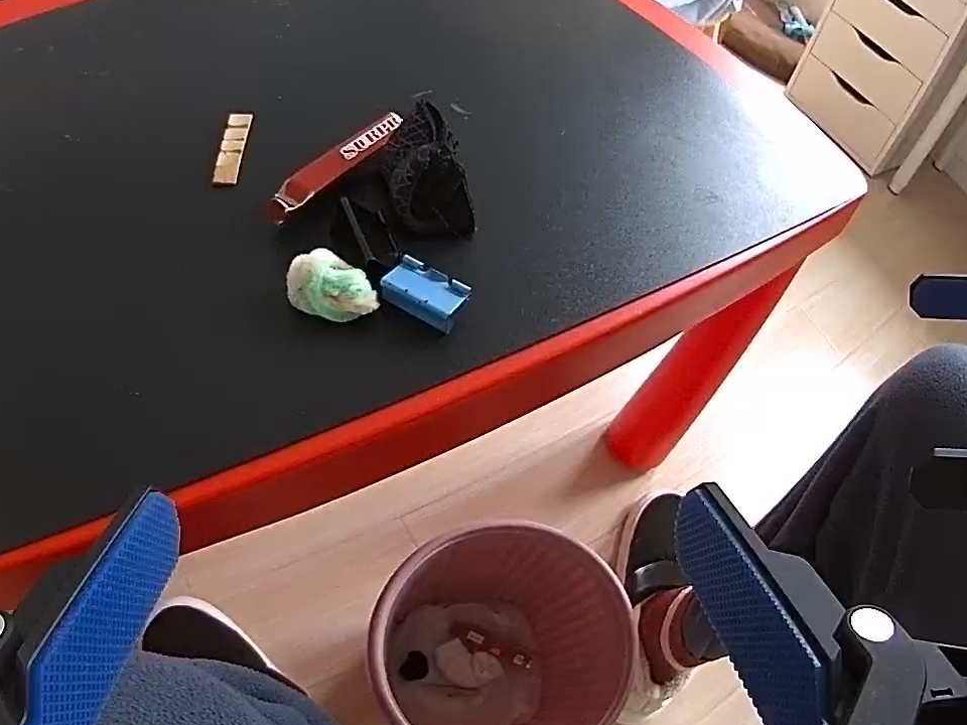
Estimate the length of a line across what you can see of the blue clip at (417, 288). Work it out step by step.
Actual size: about 3.3 cm
Endpoints: (388, 273), (459, 310)
Size in pixels = sqrt((459 - 388)^2 + (310 - 273)^2) = 80 px
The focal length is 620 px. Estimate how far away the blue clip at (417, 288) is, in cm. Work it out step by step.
Depth = focal length * actual size / size in pixels = 620 * 3.3 / 80 = 25.6 cm
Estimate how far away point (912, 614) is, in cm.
21.1
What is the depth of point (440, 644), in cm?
57.3
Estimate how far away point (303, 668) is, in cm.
56.2
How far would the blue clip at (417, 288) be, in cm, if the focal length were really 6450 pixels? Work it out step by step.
Depth = focal length * actual size / size in pixels = 6450 * 3.3 / 80 = 266.1 cm
